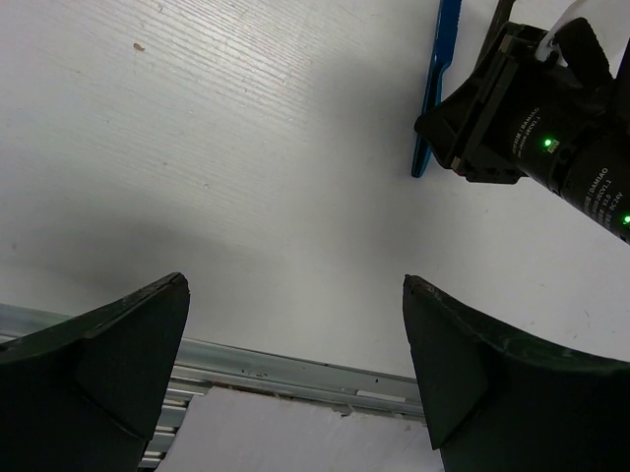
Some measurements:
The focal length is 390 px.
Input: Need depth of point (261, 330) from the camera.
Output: 361 mm.
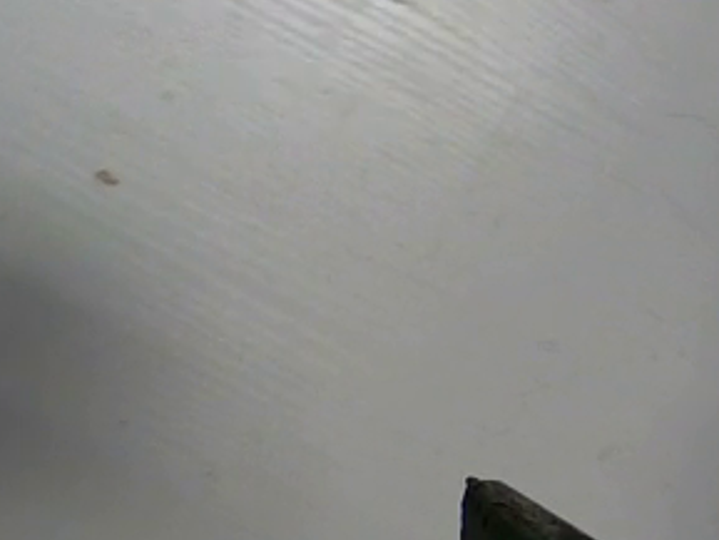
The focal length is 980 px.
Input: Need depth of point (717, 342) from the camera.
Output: 358 mm.
